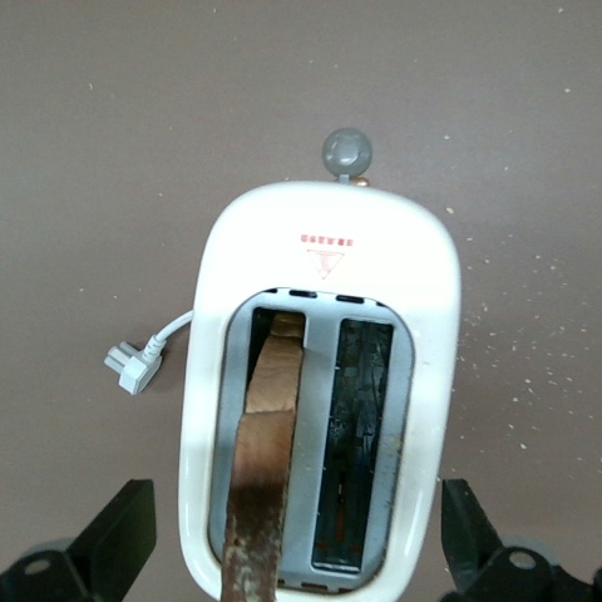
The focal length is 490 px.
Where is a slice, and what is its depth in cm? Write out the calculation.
Position in the image: (267, 465)
Edges: (234, 456), (289, 463)
Size in the image = sqrt((289 - 234)^2 + (463 - 456)^2) = 55 px
Physical size ≈ 1.9 cm
Distance from the camera = focal length * physical size / size in the image = 490 * 1.9 / 55 = 16.9 cm
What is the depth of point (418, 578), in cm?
41.0
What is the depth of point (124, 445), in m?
0.41
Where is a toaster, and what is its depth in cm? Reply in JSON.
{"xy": [322, 264], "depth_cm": 22.1}
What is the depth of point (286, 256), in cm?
22.1
